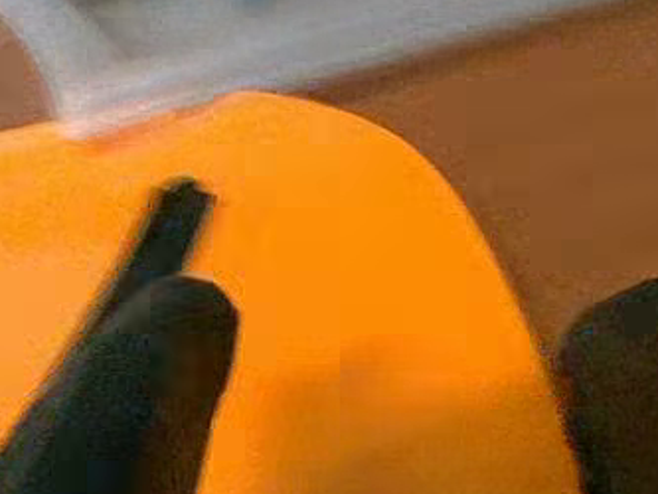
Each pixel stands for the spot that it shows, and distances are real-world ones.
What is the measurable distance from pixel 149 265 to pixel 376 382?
0.064 m

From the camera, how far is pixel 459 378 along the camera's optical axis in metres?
0.153

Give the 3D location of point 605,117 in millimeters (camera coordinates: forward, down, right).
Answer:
(210, -35, 74)

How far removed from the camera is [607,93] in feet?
0.708

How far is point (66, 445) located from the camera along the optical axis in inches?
2.60

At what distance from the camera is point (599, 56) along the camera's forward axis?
0.227 metres

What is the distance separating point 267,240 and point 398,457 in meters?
0.065

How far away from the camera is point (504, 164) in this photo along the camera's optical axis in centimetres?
20.2

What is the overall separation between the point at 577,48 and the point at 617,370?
0.540 feet

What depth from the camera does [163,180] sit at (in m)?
0.201

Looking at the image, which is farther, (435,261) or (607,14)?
(607,14)

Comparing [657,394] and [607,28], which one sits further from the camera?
[607,28]

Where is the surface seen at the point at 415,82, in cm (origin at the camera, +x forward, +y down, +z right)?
(22.6, -4.7, 2.5)

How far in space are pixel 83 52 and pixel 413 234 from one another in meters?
0.111

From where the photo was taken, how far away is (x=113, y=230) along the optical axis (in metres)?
0.195

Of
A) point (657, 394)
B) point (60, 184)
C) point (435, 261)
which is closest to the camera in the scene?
point (657, 394)

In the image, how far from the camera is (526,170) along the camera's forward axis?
0.658ft

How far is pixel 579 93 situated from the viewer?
21.7 centimetres

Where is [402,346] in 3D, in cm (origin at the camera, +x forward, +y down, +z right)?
(16.0, 2.0, 1.5)

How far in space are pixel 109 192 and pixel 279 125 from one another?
0.151 ft

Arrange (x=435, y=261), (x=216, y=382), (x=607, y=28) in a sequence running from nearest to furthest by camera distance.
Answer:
(x=216, y=382) < (x=435, y=261) < (x=607, y=28)

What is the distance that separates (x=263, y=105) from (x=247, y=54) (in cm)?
2.3

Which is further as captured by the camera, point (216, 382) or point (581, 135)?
point (581, 135)
